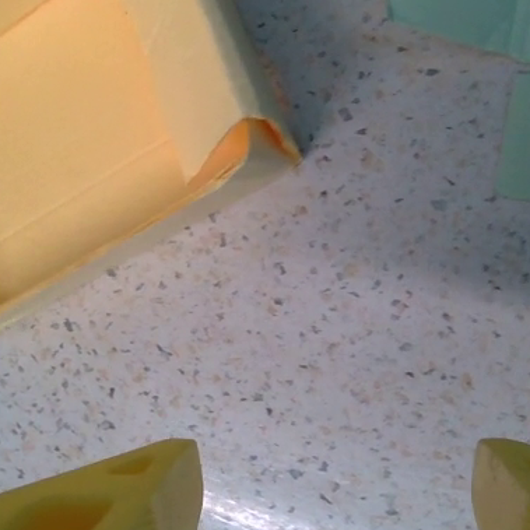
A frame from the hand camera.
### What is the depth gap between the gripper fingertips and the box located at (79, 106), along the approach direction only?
12.8 centimeters.

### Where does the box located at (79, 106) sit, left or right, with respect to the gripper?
Left.

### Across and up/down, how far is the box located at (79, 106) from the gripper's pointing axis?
Left by 9.0 centimeters / up by 3.7 centimeters.

